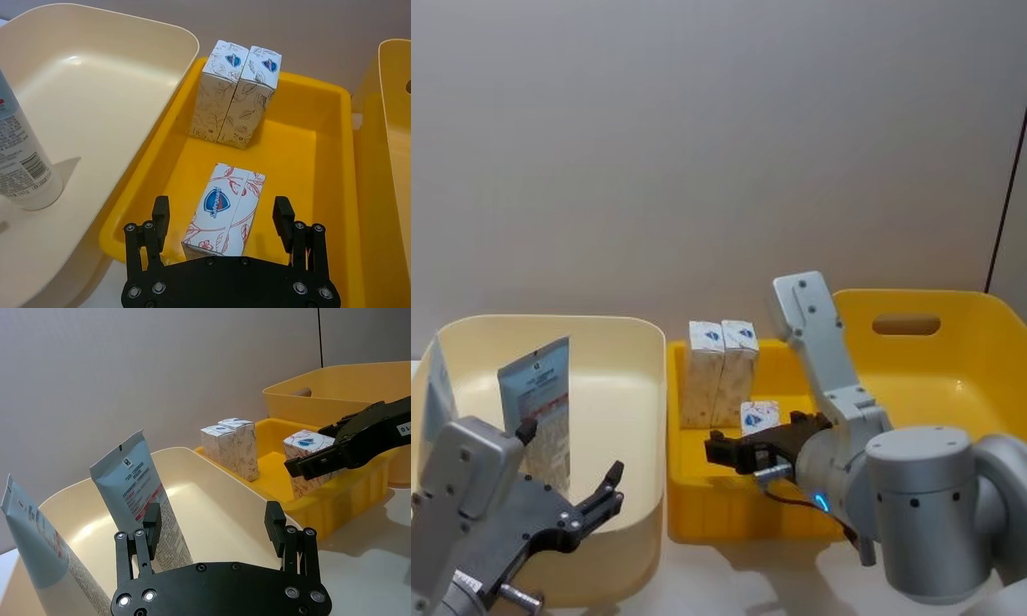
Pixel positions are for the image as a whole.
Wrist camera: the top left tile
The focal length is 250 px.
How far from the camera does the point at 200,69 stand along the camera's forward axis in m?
0.289

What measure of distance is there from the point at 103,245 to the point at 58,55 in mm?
344

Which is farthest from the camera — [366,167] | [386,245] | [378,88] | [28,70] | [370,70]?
[28,70]

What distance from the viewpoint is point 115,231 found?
0.176 meters

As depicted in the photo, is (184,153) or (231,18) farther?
(231,18)

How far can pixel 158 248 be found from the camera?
0.136 m

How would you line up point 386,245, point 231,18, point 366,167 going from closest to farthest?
point 386,245 → point 366,167 → point 231,18

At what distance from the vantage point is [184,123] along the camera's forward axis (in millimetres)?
274

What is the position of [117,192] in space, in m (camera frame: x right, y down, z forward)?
(-0.066, 0.029, 0.189)

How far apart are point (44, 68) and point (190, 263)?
1.270ft

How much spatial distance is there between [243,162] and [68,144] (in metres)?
0.211

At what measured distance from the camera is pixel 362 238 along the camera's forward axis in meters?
0.177

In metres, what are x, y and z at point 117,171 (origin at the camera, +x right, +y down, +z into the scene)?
(-0.101, 0.020, 0.285)

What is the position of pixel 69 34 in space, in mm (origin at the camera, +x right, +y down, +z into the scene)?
(-206, -180, 375)

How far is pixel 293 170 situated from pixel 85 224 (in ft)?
0.765

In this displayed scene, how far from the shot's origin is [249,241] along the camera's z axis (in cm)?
24.8

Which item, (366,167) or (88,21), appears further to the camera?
(88,21)

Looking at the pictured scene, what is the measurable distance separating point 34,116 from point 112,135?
4.37 inches

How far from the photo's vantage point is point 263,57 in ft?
0.821

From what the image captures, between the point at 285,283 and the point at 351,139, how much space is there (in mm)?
180

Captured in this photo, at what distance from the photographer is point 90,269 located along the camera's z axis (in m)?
0.204

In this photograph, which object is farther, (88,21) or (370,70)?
(88,21)

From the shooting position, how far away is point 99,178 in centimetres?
27.9
